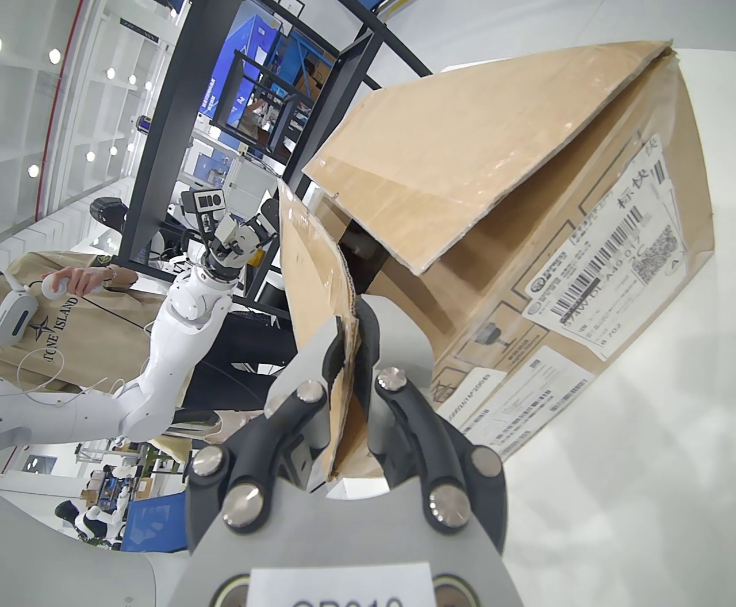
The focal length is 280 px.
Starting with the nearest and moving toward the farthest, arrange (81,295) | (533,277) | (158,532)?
(533,277) → (81,295) → (158,532)

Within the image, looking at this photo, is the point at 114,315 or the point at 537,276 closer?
the point at 537,276

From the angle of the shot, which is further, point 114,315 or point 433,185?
point 114,315

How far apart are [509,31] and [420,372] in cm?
213.1

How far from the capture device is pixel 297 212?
202 mm

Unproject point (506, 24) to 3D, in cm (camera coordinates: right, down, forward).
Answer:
(84.3, -159.6, 138.1)

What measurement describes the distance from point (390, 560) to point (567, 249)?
0.127 m

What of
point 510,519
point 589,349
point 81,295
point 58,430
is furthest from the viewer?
point 81,295

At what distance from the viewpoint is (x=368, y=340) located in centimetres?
10.4

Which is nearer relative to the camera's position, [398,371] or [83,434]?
[398,371]

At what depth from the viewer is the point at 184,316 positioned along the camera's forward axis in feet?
1.722

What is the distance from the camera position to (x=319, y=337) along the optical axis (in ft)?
0.350

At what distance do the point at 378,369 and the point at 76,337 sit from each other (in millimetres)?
1033

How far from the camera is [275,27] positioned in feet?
8.332

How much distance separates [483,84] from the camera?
14.0 cm

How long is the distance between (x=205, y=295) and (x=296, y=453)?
0.513m

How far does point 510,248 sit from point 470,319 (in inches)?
1.34

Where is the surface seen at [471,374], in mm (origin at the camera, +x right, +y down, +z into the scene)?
(59, 36, 143)

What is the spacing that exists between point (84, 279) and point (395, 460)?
1048 millimetres

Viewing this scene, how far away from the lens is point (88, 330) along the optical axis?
0.757 metres

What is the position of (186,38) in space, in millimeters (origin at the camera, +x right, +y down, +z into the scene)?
(-341, -536, 496)

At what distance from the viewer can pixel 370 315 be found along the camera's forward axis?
0.109 m

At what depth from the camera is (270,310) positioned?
901 mm
